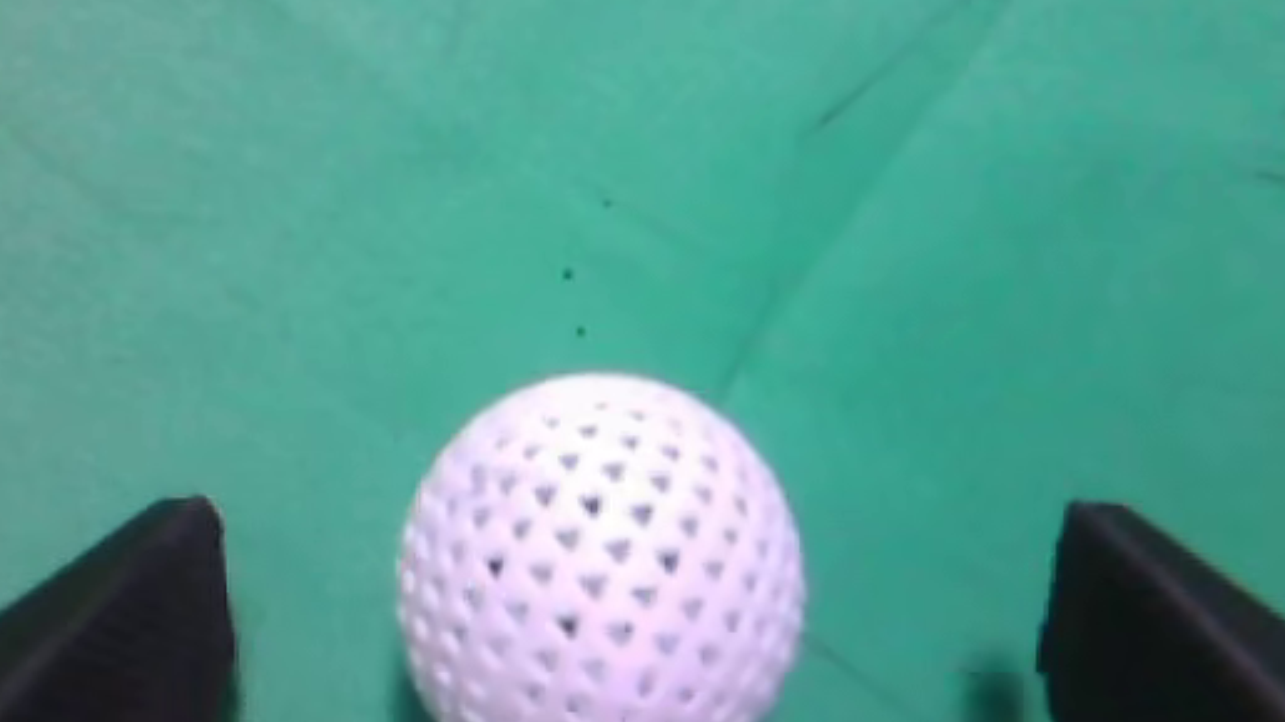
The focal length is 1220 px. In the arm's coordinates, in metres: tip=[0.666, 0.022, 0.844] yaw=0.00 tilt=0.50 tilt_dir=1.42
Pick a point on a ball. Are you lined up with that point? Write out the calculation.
Ball: at (603, 591)
Going straight down, the gripper lands at: (648, 594)
Error right in the image ≈ -0.005 m
Error up in the image ≈ 0.002 m
Image right, in the arm's axes = (cos(yaw), sin(yaw)) = (cos(0.00), sin(0.00)) = (1.000, 0.000)
Image up, in the arm's axes = (-sin(yaw), cos(yaw)) = (0.000, 1.000)
Move = error right × image right + error up × image up = -0.005 × (1.000, 0.000) + 0.002 × (0.000, 1.000) = (-0.005, 0.002) m
Goal = tip + move = (0.666, 0.022) + (-0.005, 0.002) = (0.661, 0.024) m
Length of the move = √((-0.005)² + 0.002²) = 0.005 m
Lined up (within 0.02 m)? 0.005 < 0.02, so yes
